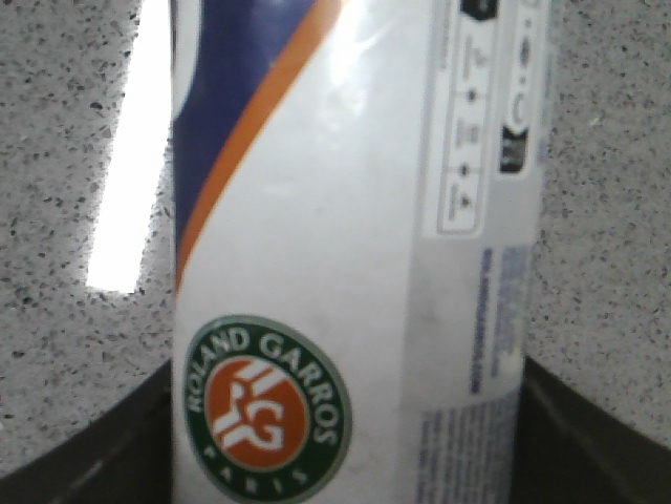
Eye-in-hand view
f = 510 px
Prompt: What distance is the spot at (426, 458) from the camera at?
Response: Approximately 7.2 centimetres.

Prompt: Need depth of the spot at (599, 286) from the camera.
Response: Roughly 21.3 centimetres from the viewpoint.

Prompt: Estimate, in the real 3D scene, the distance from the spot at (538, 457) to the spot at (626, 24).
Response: ~20.1 centimetres

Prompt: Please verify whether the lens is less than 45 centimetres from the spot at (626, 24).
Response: Yes

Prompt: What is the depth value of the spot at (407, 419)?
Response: The spot at (407, 419) sits about 7.6 centimetres away.

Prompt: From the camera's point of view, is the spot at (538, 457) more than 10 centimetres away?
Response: No

